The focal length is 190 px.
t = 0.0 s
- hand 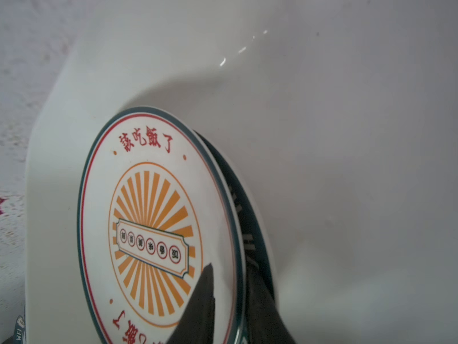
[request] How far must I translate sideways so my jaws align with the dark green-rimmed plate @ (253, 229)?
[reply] 12mm to the right.
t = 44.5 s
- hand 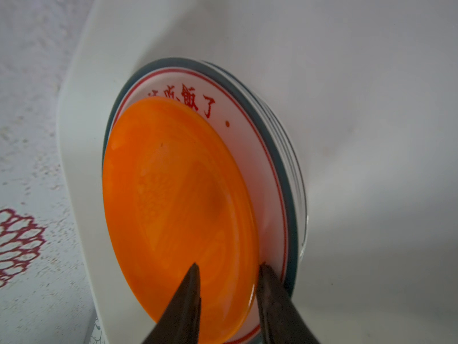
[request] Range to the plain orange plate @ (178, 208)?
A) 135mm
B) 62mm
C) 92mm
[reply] A
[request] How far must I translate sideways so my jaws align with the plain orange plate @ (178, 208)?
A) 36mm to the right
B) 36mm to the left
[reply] B
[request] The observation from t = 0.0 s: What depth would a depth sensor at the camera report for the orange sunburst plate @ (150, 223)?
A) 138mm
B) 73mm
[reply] A
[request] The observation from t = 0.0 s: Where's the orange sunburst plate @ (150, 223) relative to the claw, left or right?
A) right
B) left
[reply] B
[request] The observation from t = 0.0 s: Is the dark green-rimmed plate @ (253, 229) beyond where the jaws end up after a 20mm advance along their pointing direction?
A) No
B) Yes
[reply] A
